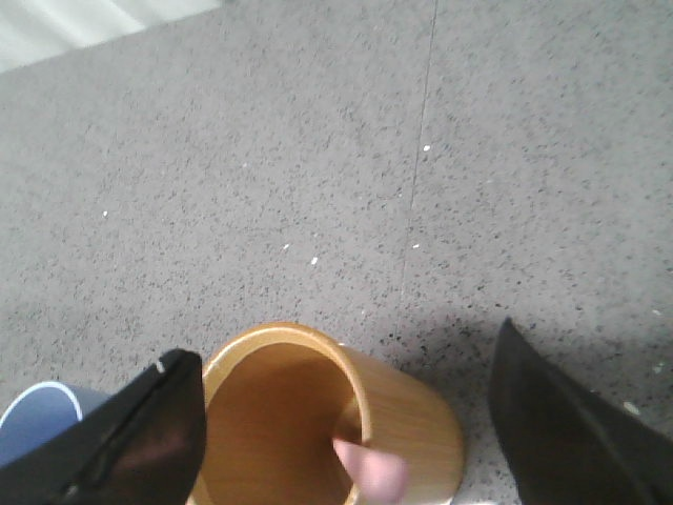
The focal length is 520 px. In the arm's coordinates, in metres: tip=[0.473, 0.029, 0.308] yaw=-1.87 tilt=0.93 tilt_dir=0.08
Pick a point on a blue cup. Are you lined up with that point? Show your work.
Blue cup: at (49, 405)
Going straight down, the gripper lands at: (515, 455)
Offset right in the picture ≈ -0.239 m
Offset up in the picture ≈ 0.032 m
Picture right, in the arm's axes = (cos(yaw), sin(yaw)) = (cos(-1.87), sin(-1.87)) = (-0.295, -0.956)
Picture up, in the arm's axes = (-sin(yaw), cos(yaw)) = (0.956, -0.295)
Move = offset right · picture right + offset up · picture up = -0.239 · (-0.295, -0.956) + 0.032 · (0.956, -0.295) = (0.101, 0.219) m
New position = tip + move = (0.473, 0.029) + (0.101, 0.219) = (0.574, 0.248) m
Distance to move = √(0.101² + 0.219²) = 0.241 m
Lined up (within 0.02 m)? 0.241 ≥ 0.02, so no
